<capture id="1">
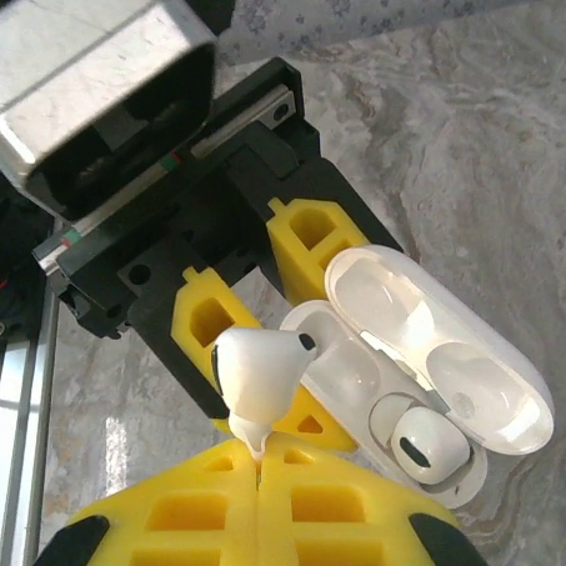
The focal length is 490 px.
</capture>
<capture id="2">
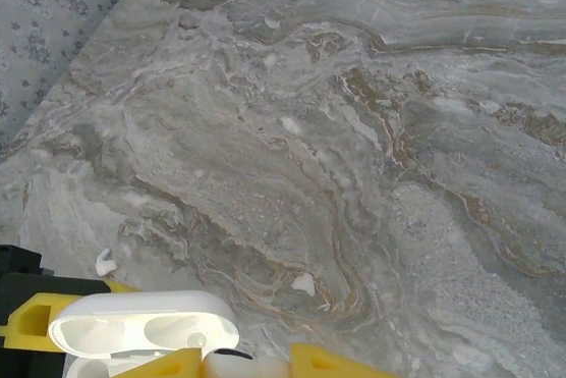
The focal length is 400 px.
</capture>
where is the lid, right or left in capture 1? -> right
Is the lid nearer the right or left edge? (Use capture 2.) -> left
